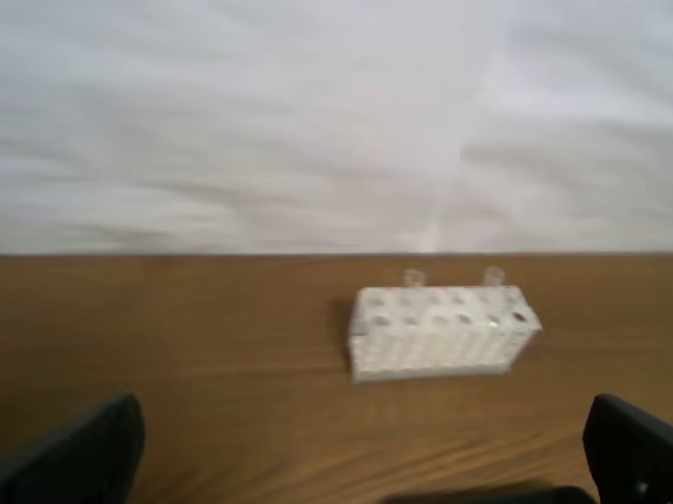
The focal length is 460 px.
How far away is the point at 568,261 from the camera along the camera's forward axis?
2.170ft

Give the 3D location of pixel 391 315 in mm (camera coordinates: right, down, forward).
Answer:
(54, 61, 437)

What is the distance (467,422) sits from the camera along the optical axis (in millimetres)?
464

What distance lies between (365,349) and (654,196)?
0.47 m

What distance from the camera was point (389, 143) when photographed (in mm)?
497

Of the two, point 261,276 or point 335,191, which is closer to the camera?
point 335,191

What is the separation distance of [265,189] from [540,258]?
1.355 feet

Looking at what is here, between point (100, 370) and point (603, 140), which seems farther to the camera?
point (603, 140)

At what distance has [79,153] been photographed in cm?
45.8

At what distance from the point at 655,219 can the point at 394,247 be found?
1.289 feet

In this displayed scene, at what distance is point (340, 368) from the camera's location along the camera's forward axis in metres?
0.49

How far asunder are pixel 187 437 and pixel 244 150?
28.5cm

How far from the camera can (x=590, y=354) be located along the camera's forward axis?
54.2cm

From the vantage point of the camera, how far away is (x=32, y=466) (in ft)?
0.24

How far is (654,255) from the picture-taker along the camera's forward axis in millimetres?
699

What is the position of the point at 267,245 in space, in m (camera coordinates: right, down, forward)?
(-0.087, -0.008, 0.583)

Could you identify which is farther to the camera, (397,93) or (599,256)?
(599,256)

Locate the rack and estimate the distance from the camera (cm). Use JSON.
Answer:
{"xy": [440, 332], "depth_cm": 43.7}
